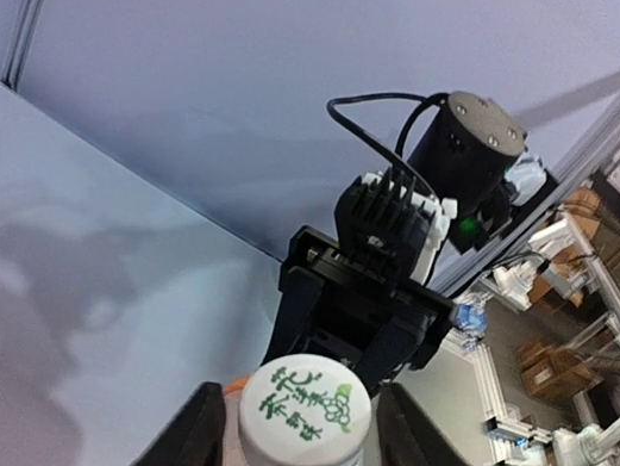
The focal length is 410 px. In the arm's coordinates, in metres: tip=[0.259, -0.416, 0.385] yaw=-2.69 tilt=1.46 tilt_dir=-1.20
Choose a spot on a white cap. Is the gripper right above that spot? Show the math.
White cap: pixel (304, 407)
Going straight down, the gripper lands at: (300, 402)
Offset right in the image ~ -0.007 m
Offset up in the image ~ -0.009 m
Image right, in the arm's axes = (cos(yaw), sin(yaw)) = (cos(-2.69), sin(-2.69)) = (-0.900, -0.436)
Image up, in the arm's axes = (-sin(yaw), cos(yaw)) = (0.436, -0.900)
Move = offset right * image right + offset up * image up = -0.007 * (-0.900, -0.436) + (-0.009) * (0.436, -0.900) = (0.002, 0.011) m
New position = tip + move = (0.259, -0.416) + (0.002, 0.011) = (0.261, -0.405) m
Length of the move = sqrt(0.002**2 + 0.011**2) = 0.011 m
Lined up (within 0.02 m)? 0.011 < 0.02, so yes
